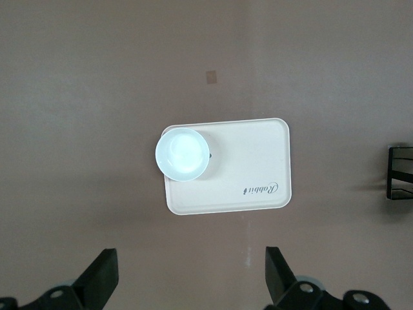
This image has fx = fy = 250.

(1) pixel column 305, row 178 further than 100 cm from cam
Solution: no
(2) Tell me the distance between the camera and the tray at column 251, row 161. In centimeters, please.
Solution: 61.0 cm
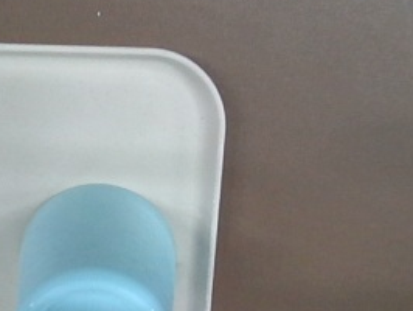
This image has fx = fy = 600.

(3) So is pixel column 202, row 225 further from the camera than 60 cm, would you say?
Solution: no
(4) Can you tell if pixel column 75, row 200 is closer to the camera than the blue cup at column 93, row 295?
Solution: no
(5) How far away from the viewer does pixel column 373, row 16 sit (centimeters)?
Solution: 28.5 cm
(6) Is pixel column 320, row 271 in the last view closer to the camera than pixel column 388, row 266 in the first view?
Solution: yes
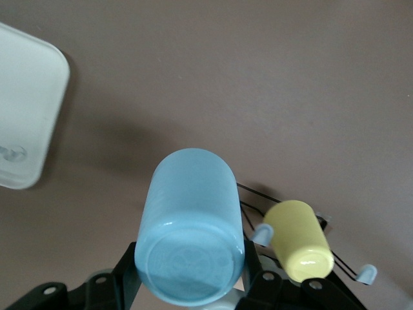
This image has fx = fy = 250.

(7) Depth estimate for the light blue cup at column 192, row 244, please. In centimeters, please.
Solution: 12.5 cm
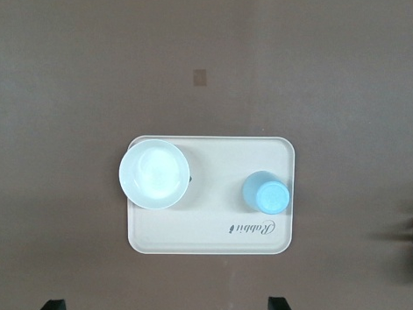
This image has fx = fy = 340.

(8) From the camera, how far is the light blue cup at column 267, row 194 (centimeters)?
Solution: 55.1 cm
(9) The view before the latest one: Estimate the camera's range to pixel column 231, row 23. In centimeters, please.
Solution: 36.8 cm
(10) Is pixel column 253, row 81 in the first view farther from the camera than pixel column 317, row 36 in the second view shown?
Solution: yes
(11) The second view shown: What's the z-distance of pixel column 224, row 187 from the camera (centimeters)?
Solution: 29.1 cm
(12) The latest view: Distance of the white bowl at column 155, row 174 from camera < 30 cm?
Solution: no
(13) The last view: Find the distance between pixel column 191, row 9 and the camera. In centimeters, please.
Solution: 62.1 cm
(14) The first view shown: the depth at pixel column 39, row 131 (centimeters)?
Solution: 60.0 cm
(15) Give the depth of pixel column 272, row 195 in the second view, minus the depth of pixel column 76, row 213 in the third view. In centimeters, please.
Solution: -11.2 cm
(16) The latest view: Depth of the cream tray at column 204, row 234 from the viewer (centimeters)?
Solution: 63.5 cm
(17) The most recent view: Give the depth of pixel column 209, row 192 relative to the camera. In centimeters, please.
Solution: 63.4 cm
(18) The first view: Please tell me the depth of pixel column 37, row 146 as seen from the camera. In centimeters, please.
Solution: 60.4 cm
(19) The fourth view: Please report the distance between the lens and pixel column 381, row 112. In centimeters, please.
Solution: 65.0 cm
